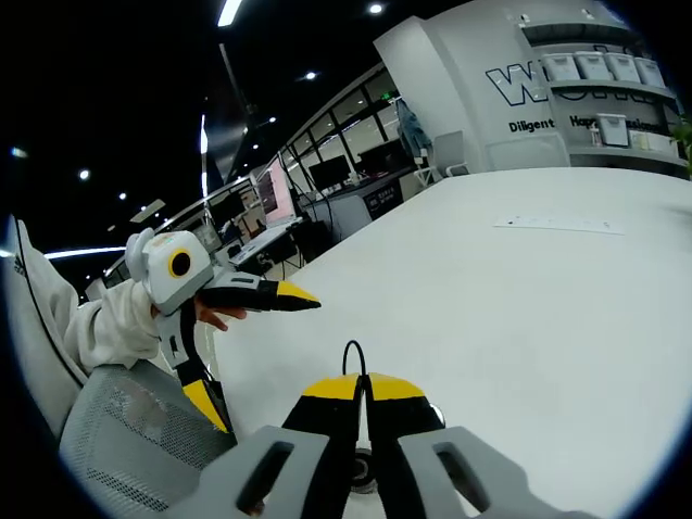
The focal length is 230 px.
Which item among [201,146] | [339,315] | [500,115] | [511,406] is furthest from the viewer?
[201,146]

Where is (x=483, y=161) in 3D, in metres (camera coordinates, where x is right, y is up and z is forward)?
(1.337, 0.981, 1.815)

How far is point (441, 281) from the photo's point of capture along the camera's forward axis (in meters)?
0.328

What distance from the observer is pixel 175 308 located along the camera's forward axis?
17.8 centimetres

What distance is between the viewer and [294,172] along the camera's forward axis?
532.3cm

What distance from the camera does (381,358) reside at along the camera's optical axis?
0.245 meters

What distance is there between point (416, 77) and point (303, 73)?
6.457 feet

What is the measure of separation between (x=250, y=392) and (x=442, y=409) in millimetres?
257

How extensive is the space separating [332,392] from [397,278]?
0.329m

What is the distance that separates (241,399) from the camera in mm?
262

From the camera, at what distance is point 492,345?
0.188m

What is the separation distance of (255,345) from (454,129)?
2.465m

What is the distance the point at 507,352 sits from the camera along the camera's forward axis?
170 millimetres

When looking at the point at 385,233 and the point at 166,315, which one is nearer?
the point at 166,315

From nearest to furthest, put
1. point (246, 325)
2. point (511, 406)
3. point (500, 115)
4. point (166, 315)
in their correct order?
point (511, 406) < point (166, 315) < point (246, 325) < point (500, 115)

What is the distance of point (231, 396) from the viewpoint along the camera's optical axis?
0.892 ft

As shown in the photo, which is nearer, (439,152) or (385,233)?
(385,233)

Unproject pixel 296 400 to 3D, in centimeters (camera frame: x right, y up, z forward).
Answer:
(-6.2, -16.7, 23.3)

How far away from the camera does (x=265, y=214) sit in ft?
3.177

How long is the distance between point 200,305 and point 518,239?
0.497 m

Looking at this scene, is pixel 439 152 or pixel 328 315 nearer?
pixel 328 315

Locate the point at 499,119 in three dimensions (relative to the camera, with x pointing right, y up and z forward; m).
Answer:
(1.535, 1.451, 1.637)

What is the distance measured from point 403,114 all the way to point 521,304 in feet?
8.263
